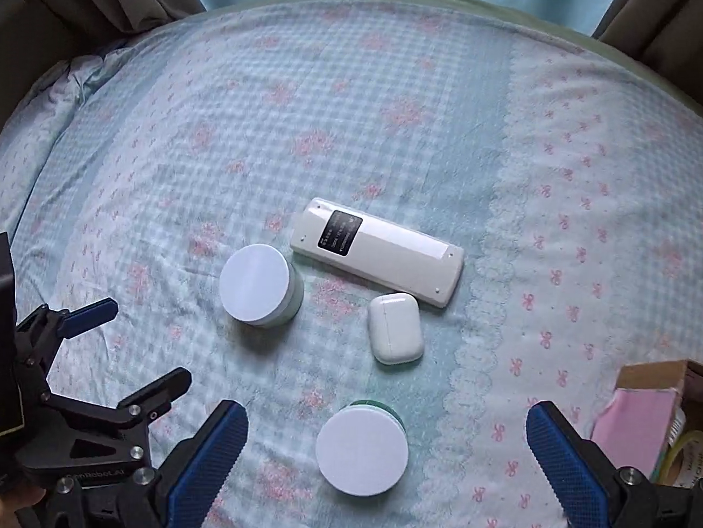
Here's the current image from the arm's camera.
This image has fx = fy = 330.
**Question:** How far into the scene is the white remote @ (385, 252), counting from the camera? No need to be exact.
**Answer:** 27 cm

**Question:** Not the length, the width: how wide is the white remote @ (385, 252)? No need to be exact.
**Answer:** 5 cm

